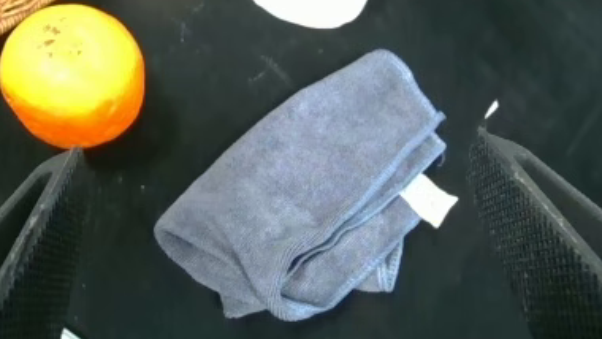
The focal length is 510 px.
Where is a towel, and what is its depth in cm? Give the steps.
Location: (311, 192)
Edge pixels: (255, 124), (393, 283)
Apparent span = sqrt((393 - 255)^2 + (283 - 124)^2) = 211 px
Actual span: about 12.0 cm
Depth = focal length * actual span / apparent span = 510 * 12.0 / 211 = 29.0 cm
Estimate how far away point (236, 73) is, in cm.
32.9
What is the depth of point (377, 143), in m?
0.310
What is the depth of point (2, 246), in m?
0.088
